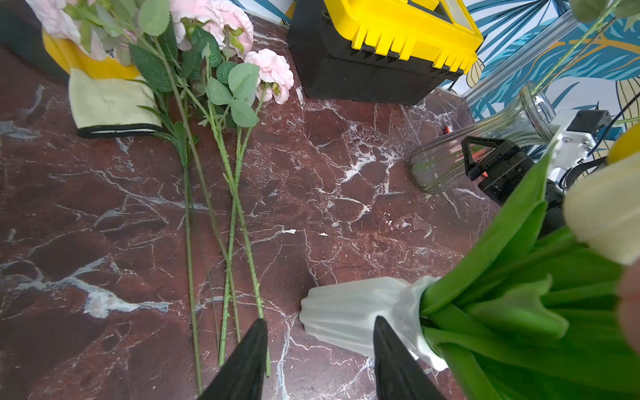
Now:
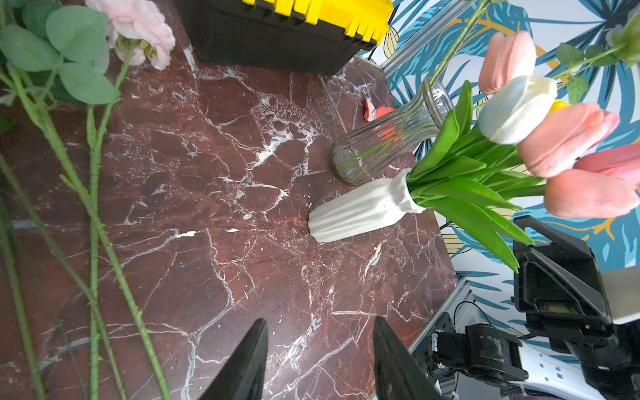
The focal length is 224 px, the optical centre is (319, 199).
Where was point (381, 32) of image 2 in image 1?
[469, 62]
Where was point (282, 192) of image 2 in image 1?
[365, 207]
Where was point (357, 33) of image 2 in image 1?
[445, 65]
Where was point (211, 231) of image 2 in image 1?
[307, 232]
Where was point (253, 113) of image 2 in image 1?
[343, 137]
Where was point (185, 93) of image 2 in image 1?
[295, 121]
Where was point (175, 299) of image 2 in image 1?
[278, 282]
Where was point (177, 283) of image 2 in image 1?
[281, 269]
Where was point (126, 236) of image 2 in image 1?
[251, 225]
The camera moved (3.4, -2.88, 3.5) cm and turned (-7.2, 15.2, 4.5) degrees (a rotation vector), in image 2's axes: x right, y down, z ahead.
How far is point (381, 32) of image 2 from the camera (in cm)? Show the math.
In image 1: (469, 62)
Lens distortion: small, but non-square pixels can throw off triangulation
Estimated depth ≈ 44.6 cm
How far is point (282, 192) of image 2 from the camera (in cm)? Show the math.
In image 1: (365, 207)
Lens distortion: small
Without the rotation = (365, 207) rotated by (7.2, -15.2, -4.5) degrees = (304, 178)
Shift in x = 304 − 282 = 22 px
Pixels from centre = 304 − 319 = -15 px
Depth = (focal length × move right − pixels from centre × move ahead) / shift = (224 × 3.4 − (-15) × 3.5) / 22 = (761.6 − (-52.5)) / 22 = 814.1 / 22 = 37.0 cm
